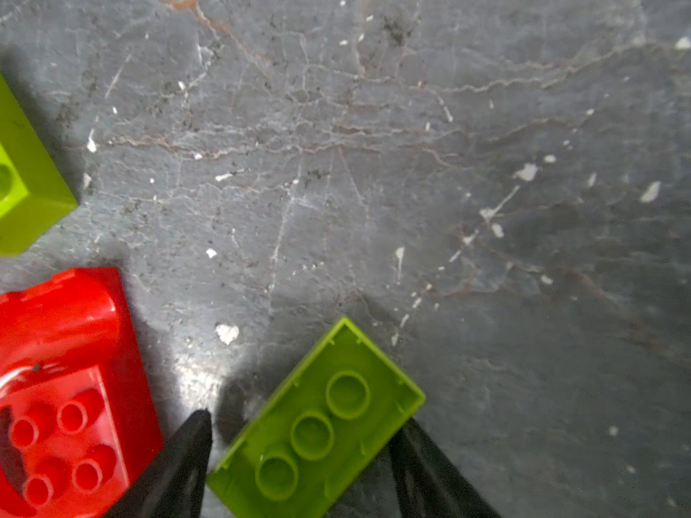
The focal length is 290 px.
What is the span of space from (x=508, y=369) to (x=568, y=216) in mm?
50

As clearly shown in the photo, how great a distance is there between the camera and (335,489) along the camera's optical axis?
87mm

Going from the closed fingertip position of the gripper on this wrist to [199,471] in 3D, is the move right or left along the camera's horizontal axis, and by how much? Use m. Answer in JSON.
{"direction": "left", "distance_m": 0.025}

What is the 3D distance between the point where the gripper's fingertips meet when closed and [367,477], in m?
0.030

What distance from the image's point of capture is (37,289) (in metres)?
0.079

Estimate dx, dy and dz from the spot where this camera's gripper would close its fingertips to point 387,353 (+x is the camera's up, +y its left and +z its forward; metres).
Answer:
(0.020, -0.029, 0.008)

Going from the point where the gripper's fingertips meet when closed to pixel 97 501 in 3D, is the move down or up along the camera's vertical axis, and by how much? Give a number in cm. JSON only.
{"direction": "down", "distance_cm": 1.8}

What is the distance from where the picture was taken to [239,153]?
0.099m

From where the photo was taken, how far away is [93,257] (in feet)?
0.312

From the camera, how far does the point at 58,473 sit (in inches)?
2.90

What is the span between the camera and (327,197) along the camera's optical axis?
0.101 meters

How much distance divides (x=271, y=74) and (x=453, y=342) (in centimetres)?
10.7

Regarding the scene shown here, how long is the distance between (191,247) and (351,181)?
6.1 centimetres

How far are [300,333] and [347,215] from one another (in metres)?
0.042

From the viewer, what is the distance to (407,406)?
0.089 metres

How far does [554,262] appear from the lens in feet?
0.347

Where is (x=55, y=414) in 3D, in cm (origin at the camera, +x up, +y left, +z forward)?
(-4.5, 8.9, 7.6)

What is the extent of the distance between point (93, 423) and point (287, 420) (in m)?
0.059

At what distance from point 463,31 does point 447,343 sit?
9.9cm

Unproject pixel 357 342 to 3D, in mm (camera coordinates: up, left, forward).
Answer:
(-24, -3, 92)

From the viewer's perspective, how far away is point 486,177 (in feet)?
0.344

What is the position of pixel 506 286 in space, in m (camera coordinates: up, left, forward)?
(-0.008, -0.051, 0.104)
